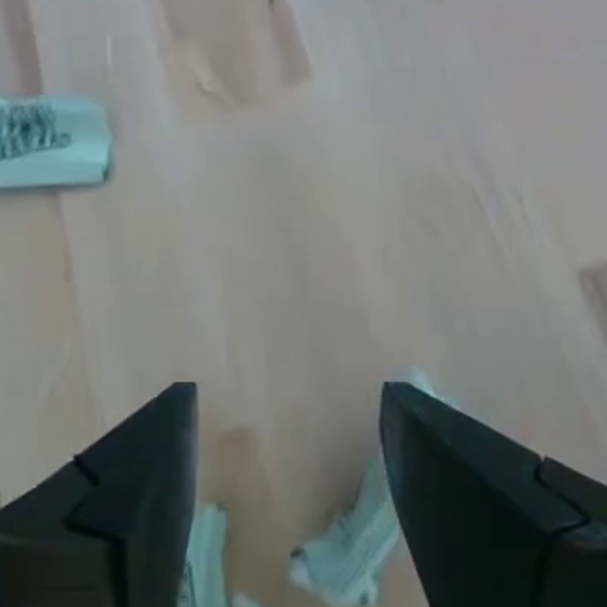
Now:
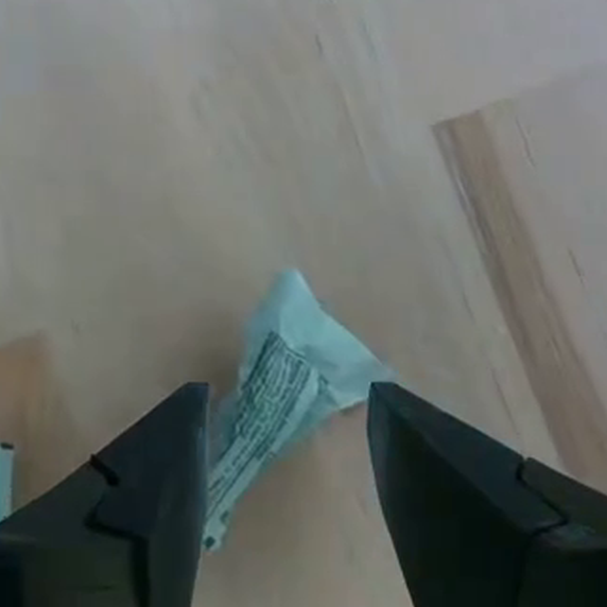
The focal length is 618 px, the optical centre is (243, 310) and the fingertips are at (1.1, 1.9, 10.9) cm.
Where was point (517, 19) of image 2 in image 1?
out of view
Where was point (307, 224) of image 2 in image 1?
[465, 348]
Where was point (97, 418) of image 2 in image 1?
[288, 494]
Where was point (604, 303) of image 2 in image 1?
out of view
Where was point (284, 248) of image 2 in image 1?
[445, 367]
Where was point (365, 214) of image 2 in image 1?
[517, 343]
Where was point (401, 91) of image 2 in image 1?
[550, 242]
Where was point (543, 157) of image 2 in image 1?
out of view
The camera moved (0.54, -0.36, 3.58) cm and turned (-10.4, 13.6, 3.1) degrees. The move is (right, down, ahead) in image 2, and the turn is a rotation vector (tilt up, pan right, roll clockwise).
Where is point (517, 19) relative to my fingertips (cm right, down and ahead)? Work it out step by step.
Match in image 1: out of view, so can't triangulate
Estimated depth ~ 12.4 cm
Right of the camera = (x - centre x) * depth / focal length = (517 - 243) * 12.4 / 618 = 5.5 cm
Down from the camera = (y - centre y) * depth / focal length = (19 - 310) * 12.4 / 618 = -5.8 cm
From the fingertips = (right, down, depth) - fingertips = (5.5, -5.8, 12.4) - (1.1, 1.9, 10.9) = (4.4, -7.7, 1.5) cm
Between the fingers? no
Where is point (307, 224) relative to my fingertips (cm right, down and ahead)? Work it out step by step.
Match in image 1: (465, 348)
Lens distortion: small
Without the rotation = (465, 348) rotated by (10.4, -13.6, -3.1) degrees = (309, 228)
Shift in y = 228 - 224 = 4 px, too small to triangulate
Estimated depth ~ 12.3 cm
Right of the camera = (x - centre x) * depth / focal length = (307 - 243) * 12.3 / 618 = 1.3 cm
Down from the camera = (y - centre y) * depth / focal length = (224 - 310) * 12.3 / 618 = -1.7 cm
From the fingertips = (right, down, depth) - fingertips = (1.3, -1.7, 12.3) - (1.1, 1.9, 10.9) = (0.2, -3.6, 1.4) cm
Between the fingers? no
